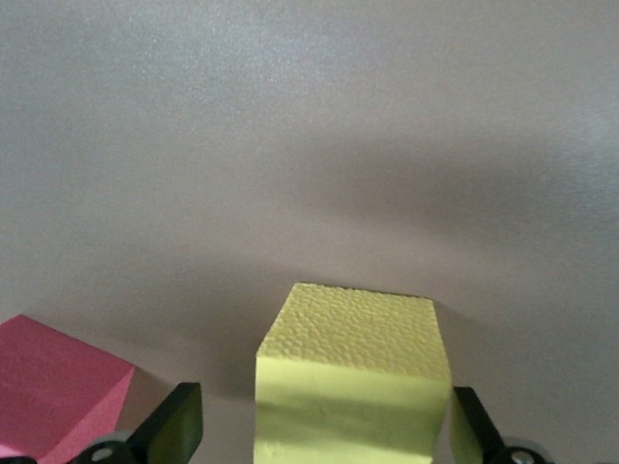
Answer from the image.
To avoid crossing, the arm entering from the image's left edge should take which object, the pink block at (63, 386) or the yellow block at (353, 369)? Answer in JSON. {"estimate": "the pink block"}
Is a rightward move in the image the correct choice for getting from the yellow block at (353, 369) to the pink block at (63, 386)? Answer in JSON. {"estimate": "no"}
